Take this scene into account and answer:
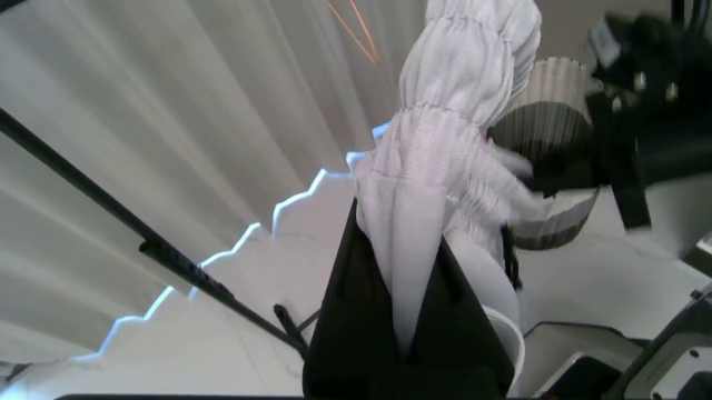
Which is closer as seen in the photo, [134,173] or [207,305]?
[134,173]

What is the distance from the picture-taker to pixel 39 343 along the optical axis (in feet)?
4.139

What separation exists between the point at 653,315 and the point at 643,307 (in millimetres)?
28

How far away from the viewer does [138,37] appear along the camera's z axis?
3.098 ft

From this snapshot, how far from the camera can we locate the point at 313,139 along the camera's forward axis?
1476 mm

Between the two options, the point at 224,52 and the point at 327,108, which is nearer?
the point at 224,52

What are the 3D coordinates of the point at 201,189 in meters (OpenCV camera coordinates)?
(-0.556, -0.044, 1.323)

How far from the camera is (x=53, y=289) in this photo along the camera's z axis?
1207mm

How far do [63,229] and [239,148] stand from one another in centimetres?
59.5

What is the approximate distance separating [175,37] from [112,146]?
1.214ft

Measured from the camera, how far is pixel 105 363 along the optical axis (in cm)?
137.0

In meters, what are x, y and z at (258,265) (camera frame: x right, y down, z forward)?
(-0.384, 0.258, 1.464)

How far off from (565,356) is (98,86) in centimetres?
133.2

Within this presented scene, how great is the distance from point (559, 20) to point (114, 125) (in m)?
1.712

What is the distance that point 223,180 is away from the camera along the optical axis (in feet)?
4.400

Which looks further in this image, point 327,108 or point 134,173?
point 327,108

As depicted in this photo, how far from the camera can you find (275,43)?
1.165m

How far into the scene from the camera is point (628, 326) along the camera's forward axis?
3.284ft

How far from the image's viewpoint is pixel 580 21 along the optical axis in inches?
56.71

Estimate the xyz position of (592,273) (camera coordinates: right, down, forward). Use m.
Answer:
(0.736, 0.224, 1.109)

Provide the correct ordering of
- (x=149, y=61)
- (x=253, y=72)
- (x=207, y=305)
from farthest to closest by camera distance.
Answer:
(x=207, y=305), (x=253, y=72), (x=149, y=61)

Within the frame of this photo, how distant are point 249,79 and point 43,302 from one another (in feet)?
3.344

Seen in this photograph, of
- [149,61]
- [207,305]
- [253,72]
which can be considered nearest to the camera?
[149,61]
